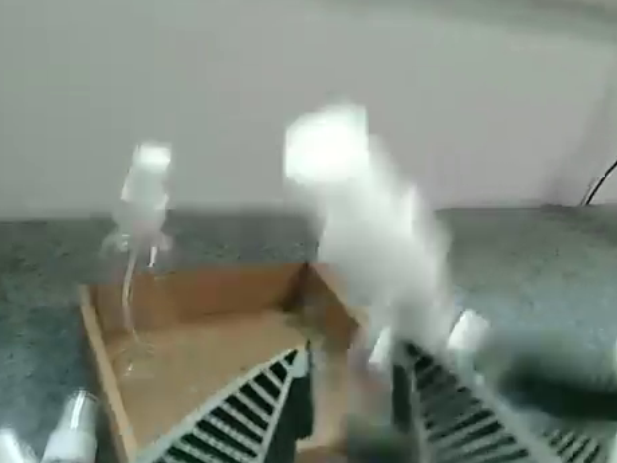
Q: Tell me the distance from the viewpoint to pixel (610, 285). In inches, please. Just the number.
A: 24.7
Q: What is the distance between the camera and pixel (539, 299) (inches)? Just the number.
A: 23.0
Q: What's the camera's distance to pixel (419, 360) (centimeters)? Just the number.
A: 12.0
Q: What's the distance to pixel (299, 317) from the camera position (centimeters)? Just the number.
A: 44.7
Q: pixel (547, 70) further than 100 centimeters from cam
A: No.
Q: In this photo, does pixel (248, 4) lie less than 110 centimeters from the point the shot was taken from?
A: Yes.
